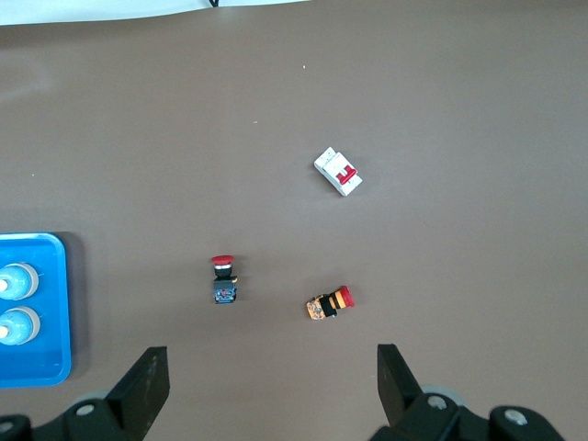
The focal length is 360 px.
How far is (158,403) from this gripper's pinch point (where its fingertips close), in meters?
0.05

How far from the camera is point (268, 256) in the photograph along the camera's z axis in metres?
0.62

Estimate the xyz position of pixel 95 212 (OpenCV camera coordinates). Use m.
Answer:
(-0.356, -0.016, 0.624)

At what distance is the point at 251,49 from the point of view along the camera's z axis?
0.62 meters

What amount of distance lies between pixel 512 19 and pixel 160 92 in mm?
626

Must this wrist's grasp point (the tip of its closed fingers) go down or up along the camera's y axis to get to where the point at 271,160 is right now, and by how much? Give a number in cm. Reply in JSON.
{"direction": "up", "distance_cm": 16.7}

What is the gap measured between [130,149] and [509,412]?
0.66 m

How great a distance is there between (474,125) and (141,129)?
0.58 m

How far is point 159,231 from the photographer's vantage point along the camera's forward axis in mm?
624

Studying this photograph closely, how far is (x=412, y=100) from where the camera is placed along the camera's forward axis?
61.7cm

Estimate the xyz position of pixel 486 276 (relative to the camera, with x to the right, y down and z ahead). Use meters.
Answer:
(0.335, 0.096, 0.623)

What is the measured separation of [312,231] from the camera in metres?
0.62

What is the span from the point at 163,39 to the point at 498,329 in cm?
78.0

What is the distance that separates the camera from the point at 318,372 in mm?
628

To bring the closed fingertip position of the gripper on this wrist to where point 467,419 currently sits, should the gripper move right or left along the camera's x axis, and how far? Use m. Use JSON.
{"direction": "right", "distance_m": 0.060}

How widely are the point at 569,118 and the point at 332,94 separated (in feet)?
1.37

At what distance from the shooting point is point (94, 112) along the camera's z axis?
24.44 inches

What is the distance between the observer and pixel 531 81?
2.015ft

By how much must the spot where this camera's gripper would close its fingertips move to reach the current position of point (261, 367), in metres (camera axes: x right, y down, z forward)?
(-0.051, 0.199, 0.465)

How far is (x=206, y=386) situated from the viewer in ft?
2.07

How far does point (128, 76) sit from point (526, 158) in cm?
71.4

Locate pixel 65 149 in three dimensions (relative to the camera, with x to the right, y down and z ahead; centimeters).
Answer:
(-40.7, -12.8, 62.2)
